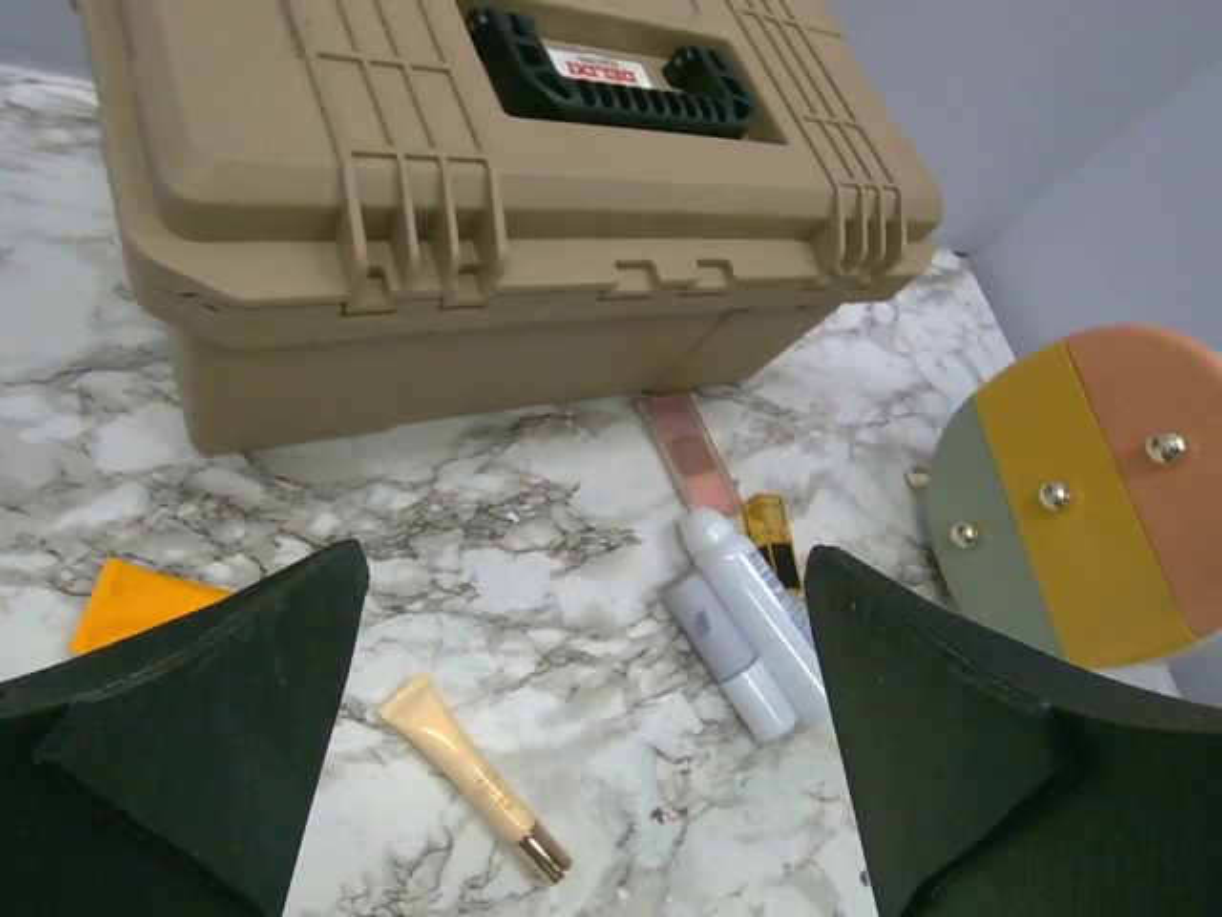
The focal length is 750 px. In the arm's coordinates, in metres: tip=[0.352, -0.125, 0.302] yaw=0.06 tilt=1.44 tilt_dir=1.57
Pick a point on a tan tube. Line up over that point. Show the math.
Tan tube: pixel (417, 711)
Going straight down, the gripper lands at: (346, 776)
Offset right in the picture ≈ 0.028 m
Offset up in the picture ≈ 0.032 m
Picture right, in the arm's axes = (cos(yaw), sin(yaw)) = (cos(0.06), sin(0.06)) = (0.998, 0.060)
Picture up, in the arm's axes = (-sin(yaw), cos(yaw)) = (-0.060, 0.998)
Move = offset right * picture right + offset up * picture up = 0.028 * (0.998, 0.060) + 0.032 * (-0.060, 0.998) = (0.026, 0.034) m
Goal = tip + move = (0.352, -0.125) + (0.026, 0.034) = (0.378, -0.091) m
Distance to move = sqrt(0.026^2 + 0.034^2) = 0.043 m
Lined up before moving (within 0.02 m)? 0.043 >= 0.02, so no
